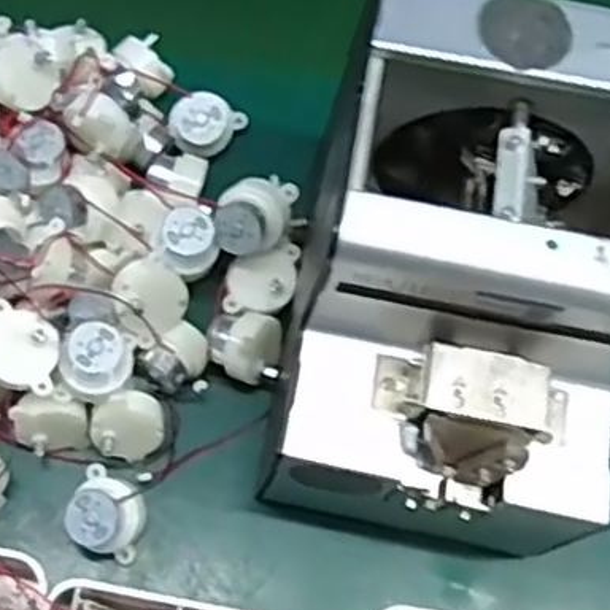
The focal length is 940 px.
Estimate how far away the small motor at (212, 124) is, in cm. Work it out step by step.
Edge pixels: (177, 148), (226, 100)
Real span ≈ 3.5 cm
Apparent span = sqrt((226 - 177)^2 + (148 - 100)^2) = 69 px
Distance from the camera = focal length * real span / apparent span = 940 * 3.5 / 69 = 47.7 cm
